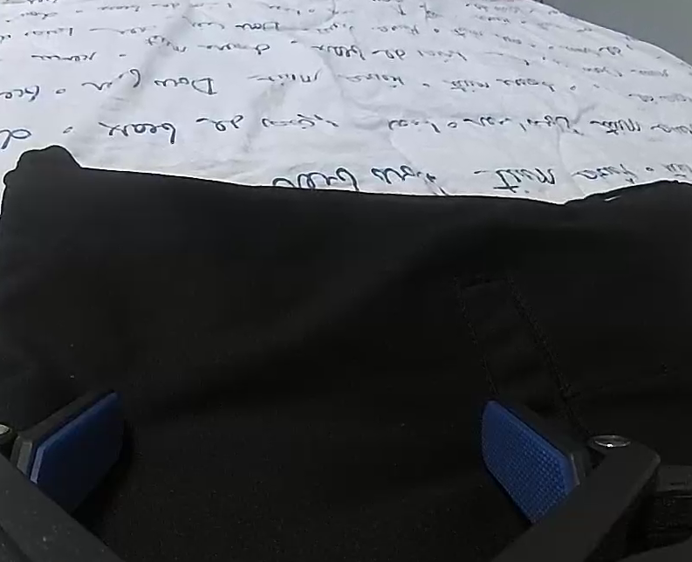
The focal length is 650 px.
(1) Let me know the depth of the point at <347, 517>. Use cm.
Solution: 13.2
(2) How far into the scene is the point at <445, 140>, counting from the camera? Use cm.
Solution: 33.7
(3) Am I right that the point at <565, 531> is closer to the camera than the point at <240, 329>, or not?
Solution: Yes.
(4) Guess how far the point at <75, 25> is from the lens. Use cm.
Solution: 44.2
